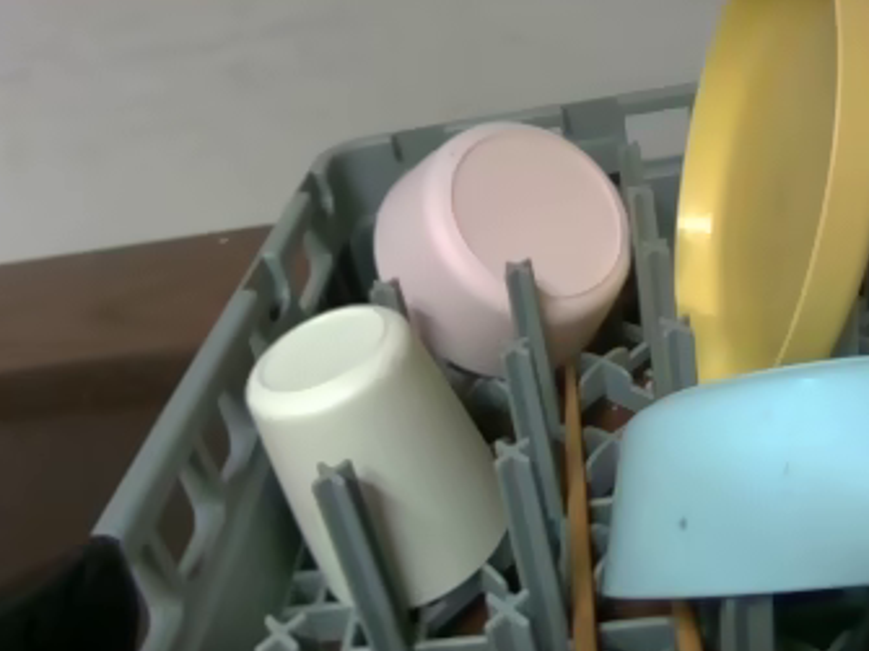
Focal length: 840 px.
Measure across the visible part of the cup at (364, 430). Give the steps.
Actual size ≈ 10.1 cm
Edge pixels: (309, 320), (445, 591)
Size in the image = sqrt((445 - 309)^2 + (591 - 320)^2) = 303 px
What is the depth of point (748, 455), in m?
0.183
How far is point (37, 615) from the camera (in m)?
0.077
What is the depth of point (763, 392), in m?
0.186
